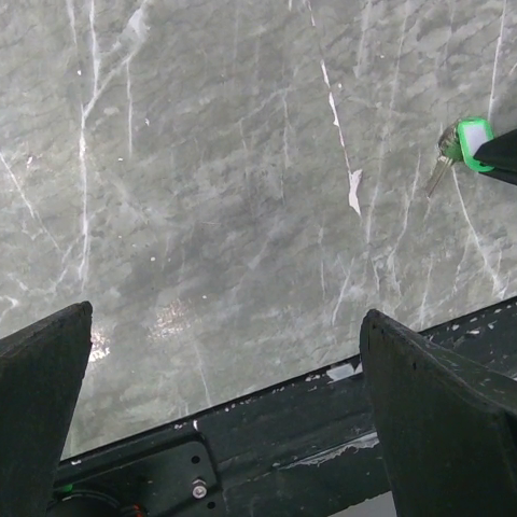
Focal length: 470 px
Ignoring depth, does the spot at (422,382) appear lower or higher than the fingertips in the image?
lower
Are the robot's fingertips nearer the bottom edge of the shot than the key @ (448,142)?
yes
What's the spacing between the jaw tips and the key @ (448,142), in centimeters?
26.9 centimeters
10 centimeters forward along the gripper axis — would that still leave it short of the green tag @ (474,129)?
yes
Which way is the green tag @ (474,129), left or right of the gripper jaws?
right
